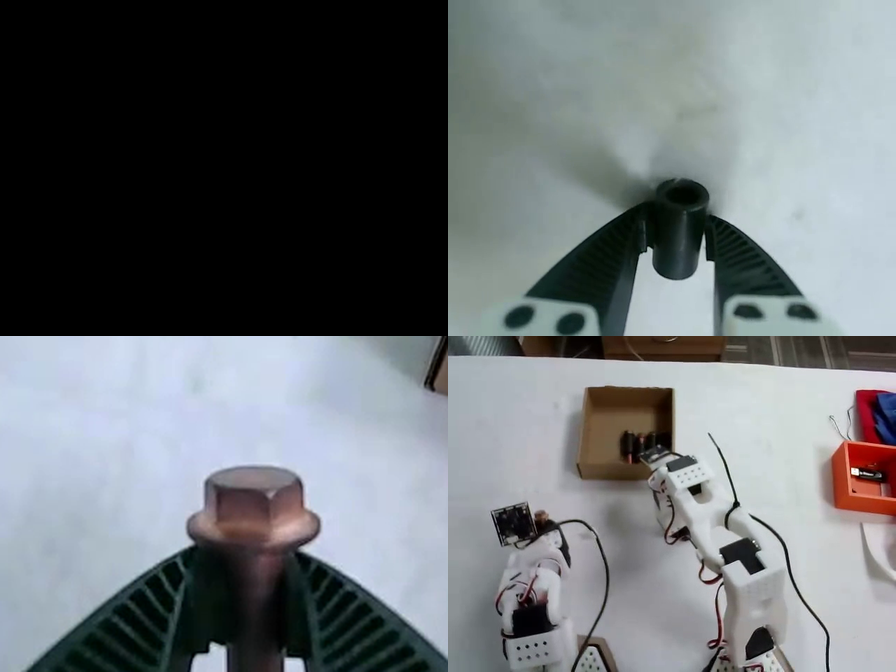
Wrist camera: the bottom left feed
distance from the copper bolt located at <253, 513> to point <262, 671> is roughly 3 cm
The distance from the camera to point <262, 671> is 13 cm.
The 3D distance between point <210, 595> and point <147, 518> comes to 8 cm.
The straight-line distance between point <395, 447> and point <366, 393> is 2 cm.
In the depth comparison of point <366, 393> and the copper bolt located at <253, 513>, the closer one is the copper bolt located at <253, 513>.
